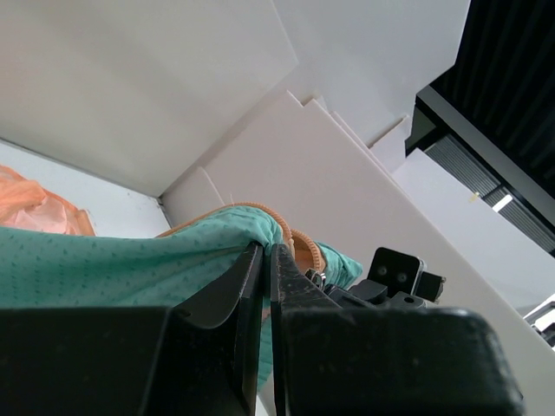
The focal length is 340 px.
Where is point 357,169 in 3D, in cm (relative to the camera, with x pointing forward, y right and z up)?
(81.8, 18.7, 10.5)

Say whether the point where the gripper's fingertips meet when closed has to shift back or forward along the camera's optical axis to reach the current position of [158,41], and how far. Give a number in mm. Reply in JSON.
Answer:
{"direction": "forward", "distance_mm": 482}

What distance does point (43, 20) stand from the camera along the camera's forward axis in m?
0.50

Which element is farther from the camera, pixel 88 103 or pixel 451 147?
pixel 451 147

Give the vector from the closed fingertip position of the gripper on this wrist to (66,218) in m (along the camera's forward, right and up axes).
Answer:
(0.401, -0.344, 0.007)

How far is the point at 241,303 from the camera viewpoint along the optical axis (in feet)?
0.27

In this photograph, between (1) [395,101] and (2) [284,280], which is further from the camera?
(1) [395,101]

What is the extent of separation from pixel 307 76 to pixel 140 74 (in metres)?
0.48

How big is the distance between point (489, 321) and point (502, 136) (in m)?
3.43

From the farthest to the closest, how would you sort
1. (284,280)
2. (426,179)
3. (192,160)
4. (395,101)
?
(426,179), (395,101), (192,160), (284,280)

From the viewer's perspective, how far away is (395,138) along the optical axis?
167.2 cm

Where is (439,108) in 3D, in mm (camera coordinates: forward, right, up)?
(3783, 1787, 1171)

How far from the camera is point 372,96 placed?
4.147ft

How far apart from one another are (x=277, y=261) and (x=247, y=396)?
0.04m

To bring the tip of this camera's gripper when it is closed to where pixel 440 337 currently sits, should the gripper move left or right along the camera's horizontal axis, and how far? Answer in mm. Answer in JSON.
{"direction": "right", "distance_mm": 21}

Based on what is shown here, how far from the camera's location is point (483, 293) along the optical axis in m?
0.68

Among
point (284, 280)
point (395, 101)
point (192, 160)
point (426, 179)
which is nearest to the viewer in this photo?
point (284, 280)

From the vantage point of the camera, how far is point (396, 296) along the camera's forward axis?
25.0 centimetres

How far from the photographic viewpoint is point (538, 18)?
2150mm

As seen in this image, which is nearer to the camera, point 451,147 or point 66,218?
point 66,218

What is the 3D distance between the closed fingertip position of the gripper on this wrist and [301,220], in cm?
69.3

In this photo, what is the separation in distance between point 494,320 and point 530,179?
3.47 metres

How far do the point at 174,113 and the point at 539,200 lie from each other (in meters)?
3.78

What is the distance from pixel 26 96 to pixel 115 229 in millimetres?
277

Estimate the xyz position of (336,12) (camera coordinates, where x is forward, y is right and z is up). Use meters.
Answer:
(0.832, 0.138, 0.496)

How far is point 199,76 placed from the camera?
748mm

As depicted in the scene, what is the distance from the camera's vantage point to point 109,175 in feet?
2.64
